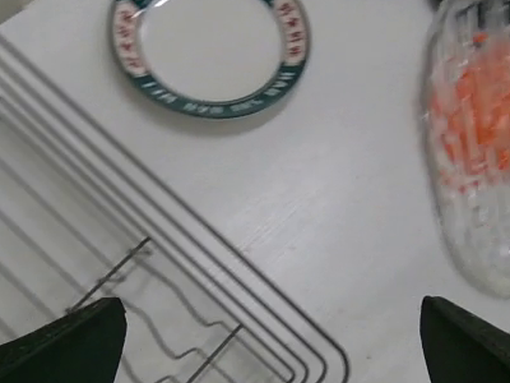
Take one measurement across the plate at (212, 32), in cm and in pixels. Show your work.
Physical size: about 19.5 cm
Edge pixels: (111, 34), (309, 34)
Apparent size = 309 - 111 = 198 px
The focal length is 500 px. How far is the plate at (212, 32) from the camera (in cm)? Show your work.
Depth = focal length * physical size / apparent size = 500 * 19.5 / 198 = 49.2 cm
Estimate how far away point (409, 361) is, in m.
0.458
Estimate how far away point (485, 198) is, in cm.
51.6
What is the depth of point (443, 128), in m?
0.528
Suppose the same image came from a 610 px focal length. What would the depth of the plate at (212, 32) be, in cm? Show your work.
Depth = focal length * physical size / apparent size = 610 * 19.5 / 198 = 60.1 cm
